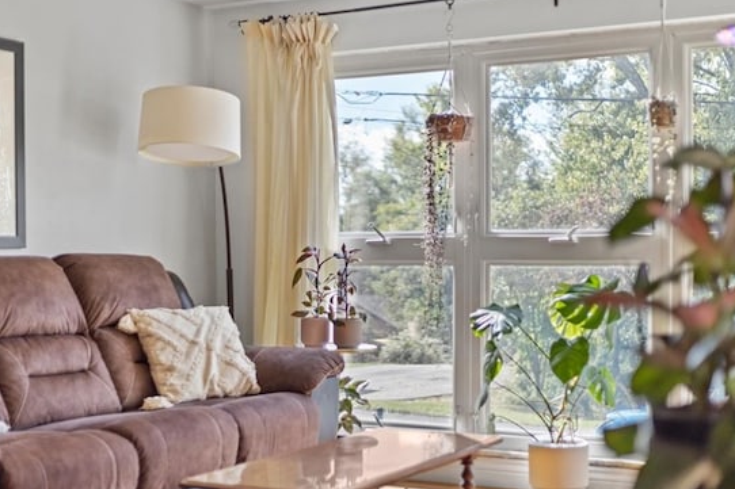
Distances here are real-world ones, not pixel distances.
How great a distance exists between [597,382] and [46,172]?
255cm

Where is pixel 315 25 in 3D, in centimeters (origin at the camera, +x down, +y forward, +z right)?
(-108, 535, -26)

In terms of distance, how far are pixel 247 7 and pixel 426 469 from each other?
10.1 feet

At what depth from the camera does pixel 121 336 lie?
4.46m

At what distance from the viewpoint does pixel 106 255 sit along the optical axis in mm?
4683

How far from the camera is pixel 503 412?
5.09 m

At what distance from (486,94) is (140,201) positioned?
68.8 inches

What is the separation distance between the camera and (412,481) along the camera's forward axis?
5178mm

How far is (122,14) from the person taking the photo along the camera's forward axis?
17.0ft

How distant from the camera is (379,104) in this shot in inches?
214

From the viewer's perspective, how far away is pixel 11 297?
403 centimetres

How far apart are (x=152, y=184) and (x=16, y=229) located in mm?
943

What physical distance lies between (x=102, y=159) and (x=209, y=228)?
2.84ft

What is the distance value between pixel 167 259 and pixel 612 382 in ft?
7.43

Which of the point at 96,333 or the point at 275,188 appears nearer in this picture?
the point at 96,333

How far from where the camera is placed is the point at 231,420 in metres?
4.00

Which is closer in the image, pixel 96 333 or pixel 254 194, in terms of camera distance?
pixel 96 333

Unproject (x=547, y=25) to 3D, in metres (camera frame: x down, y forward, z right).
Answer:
(-0.99, 4.90, 0.81)

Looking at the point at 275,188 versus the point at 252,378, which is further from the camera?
the point at 275,188

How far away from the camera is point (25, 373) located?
3.91 meters

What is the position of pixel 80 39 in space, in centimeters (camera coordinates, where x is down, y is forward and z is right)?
(-93, 492, -130)
